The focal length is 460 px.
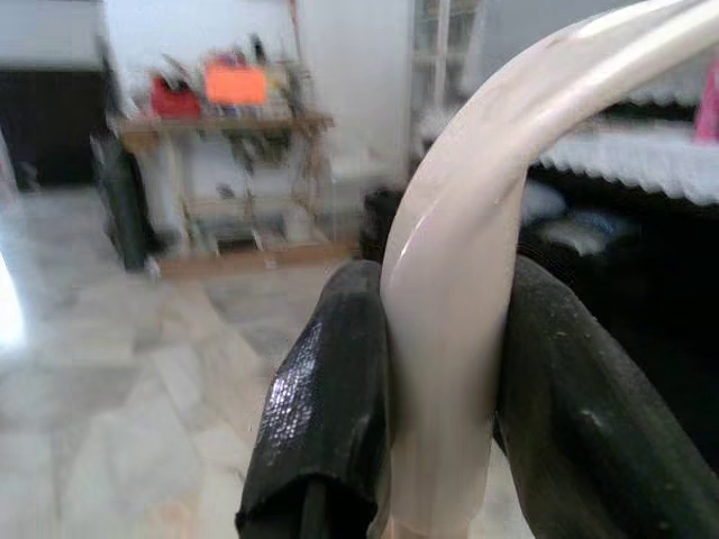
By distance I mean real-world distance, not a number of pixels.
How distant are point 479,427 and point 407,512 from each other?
26 millimetres

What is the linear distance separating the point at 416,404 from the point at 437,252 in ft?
0.093

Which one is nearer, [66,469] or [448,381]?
[448,381]

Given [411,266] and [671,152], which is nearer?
[411,266]

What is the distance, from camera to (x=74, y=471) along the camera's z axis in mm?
1059

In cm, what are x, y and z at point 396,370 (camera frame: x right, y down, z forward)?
(0.6, 1.8, 7.6)

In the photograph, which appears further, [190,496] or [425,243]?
[190,496]

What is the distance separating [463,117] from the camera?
6.8 centimetres

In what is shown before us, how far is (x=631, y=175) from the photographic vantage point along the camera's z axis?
1168 mm

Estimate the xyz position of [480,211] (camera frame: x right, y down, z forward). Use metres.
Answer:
(0.017, -0.007, 0.064)

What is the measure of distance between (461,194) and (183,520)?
3.685ft

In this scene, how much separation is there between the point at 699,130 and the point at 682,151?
62 millimetres

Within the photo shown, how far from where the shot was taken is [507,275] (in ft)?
0.228

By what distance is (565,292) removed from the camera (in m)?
0.071

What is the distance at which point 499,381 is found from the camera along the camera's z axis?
0.076 meters

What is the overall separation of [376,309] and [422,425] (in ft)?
0.078

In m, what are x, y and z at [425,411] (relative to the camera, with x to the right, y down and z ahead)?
(0.011, 0.026, 0.077)

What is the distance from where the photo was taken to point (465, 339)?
0.070 meters

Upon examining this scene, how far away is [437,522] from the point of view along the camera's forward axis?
96 millimetres

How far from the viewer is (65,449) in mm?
1118

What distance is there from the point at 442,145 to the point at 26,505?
1296mm
